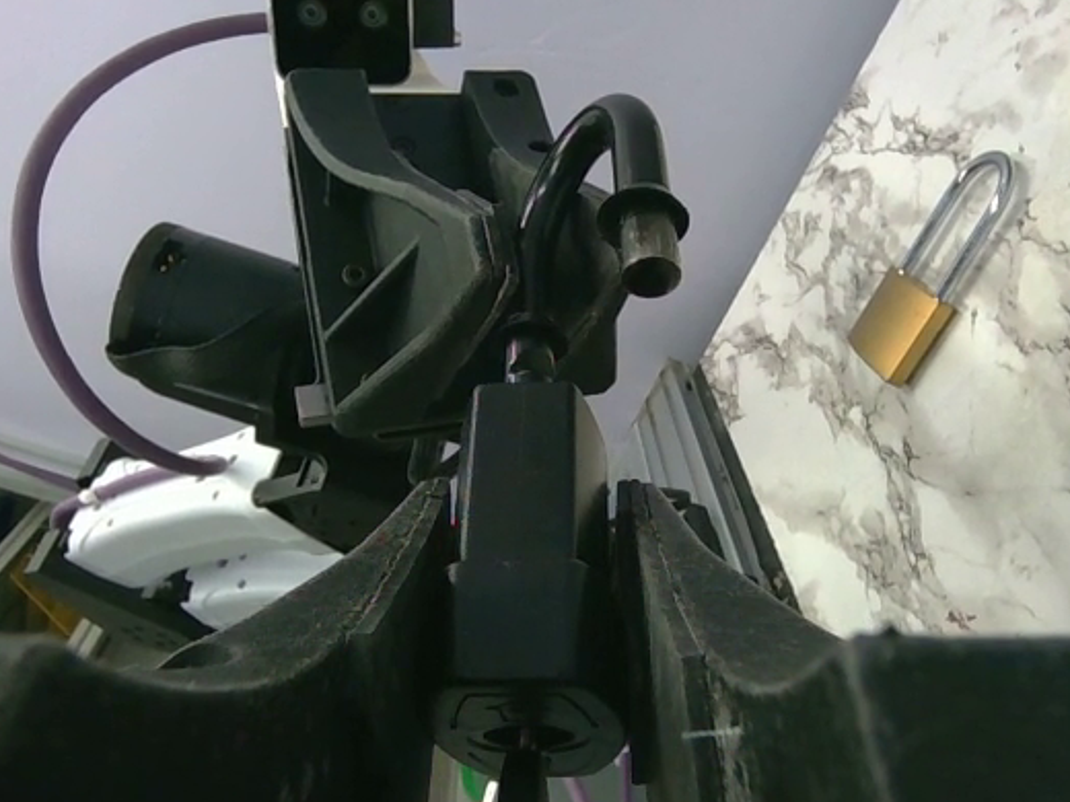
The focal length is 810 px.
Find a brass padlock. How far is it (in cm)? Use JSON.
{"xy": [896, 332], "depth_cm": 39.5}
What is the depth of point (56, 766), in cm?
4.0
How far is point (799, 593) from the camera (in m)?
0.422
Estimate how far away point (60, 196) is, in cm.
62.8
